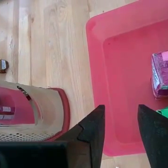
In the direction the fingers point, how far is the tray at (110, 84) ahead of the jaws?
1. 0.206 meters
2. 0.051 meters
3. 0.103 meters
1
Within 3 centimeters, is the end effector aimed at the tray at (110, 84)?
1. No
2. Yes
1
